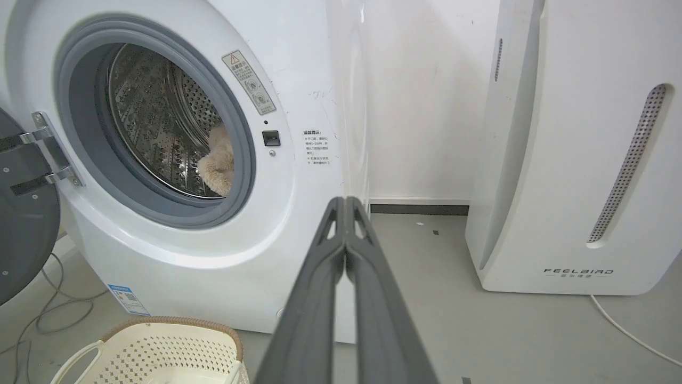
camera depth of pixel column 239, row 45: 308 mm
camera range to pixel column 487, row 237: 608 mm
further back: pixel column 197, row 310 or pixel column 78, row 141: Pixel column 197, row 310
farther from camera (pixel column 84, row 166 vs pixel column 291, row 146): Pixel column 84, row 166
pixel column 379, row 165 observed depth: 902 mm
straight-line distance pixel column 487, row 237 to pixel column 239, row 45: 622 mm
